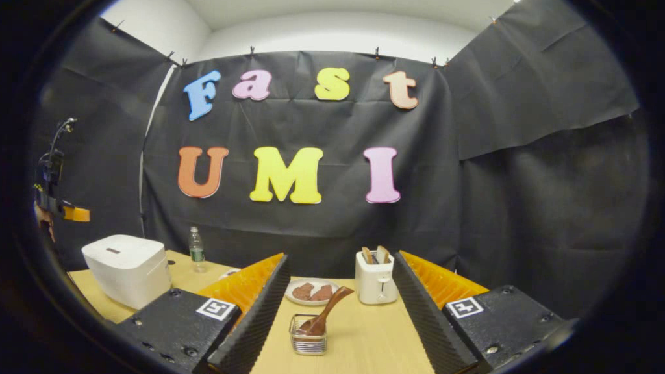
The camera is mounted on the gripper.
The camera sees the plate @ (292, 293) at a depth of 0.66m.
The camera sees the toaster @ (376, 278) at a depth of 0.60m.
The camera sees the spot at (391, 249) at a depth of 0.98m.
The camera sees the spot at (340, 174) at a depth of 1.02m.
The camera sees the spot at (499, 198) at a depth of 0.70m.
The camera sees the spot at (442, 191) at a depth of 1.00m.
